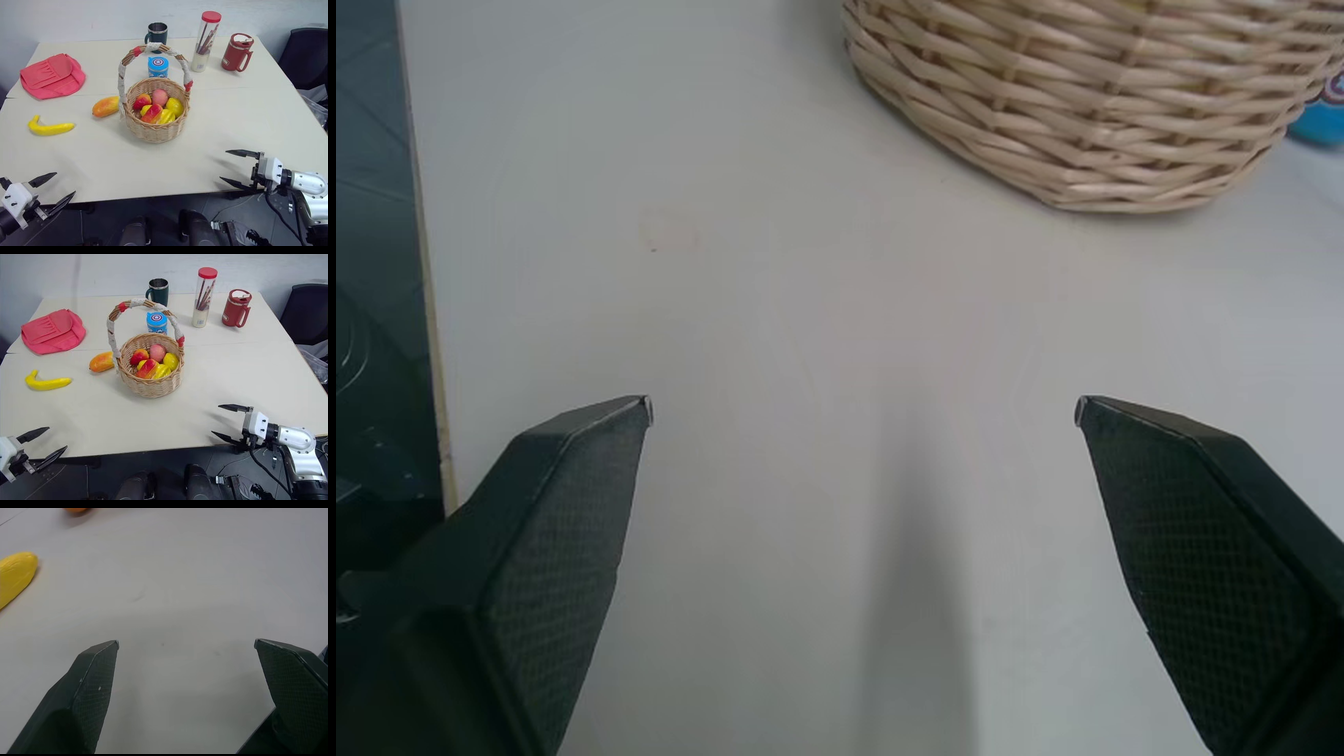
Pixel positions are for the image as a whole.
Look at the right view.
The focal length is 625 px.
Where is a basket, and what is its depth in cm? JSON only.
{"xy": [1092, 95], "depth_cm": 20.1}
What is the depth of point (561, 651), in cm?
6.7
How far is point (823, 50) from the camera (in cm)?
26.9
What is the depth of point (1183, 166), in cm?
23.1
